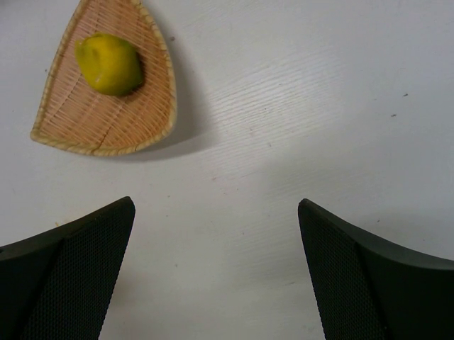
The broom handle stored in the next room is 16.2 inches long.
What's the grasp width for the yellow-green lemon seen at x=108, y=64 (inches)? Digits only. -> 2.7
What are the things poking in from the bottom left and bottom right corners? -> Dark gripper fingers
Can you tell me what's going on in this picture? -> A robot's gripper is held open over a pale, speckled surface, with a yellow fruit sitting in a woven basket off to one side.
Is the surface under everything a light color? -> Yes, it is.
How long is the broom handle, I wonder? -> The broom handle is 16.2 inches long.
